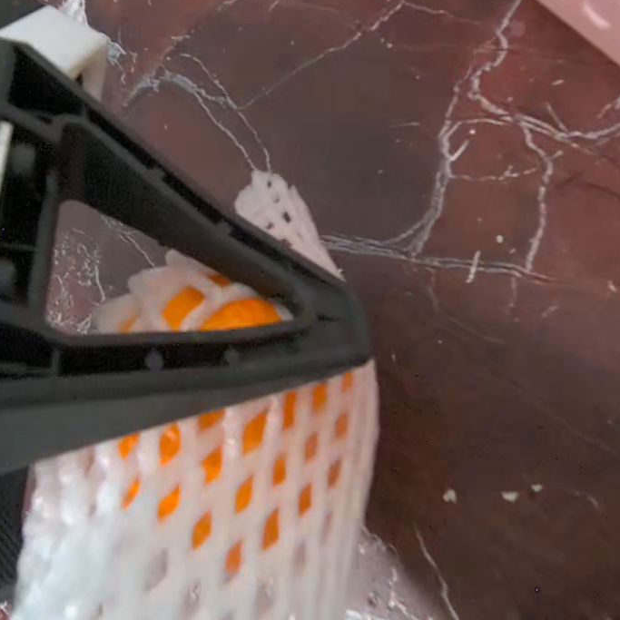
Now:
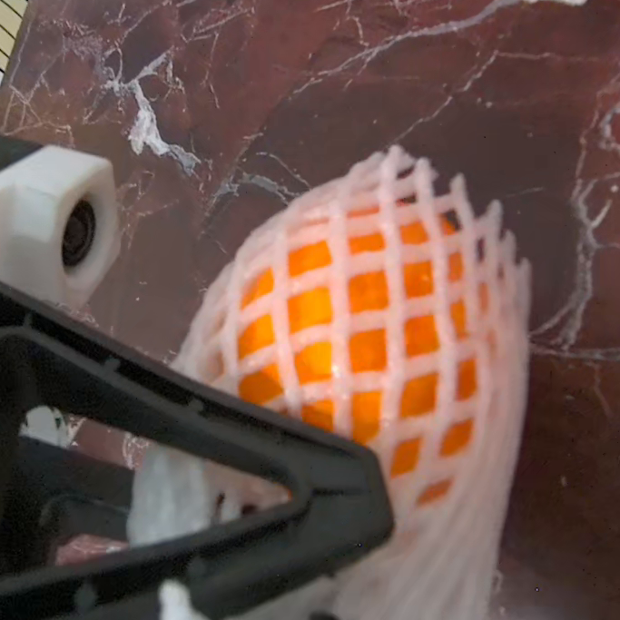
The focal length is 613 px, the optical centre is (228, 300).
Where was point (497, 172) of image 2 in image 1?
[386, 104]
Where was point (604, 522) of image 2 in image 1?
[418, 390]
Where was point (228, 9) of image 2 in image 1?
out of view
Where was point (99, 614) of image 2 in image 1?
moved
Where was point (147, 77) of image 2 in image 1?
out of view
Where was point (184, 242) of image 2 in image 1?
hidden
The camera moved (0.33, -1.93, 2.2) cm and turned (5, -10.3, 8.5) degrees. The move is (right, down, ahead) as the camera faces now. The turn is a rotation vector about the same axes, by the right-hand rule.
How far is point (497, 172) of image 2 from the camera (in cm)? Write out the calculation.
Same point in image 1: (386, 104)
Lens distortion: small, but non-square pixels can throw off triangulation
Depth ≈ 17.8 cm
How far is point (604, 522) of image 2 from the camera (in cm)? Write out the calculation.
Same point in image 1: (418, 390)
Lens distortion: small, but non-square pixels can throw off triangulation
Depth ≈ 14.1 cm
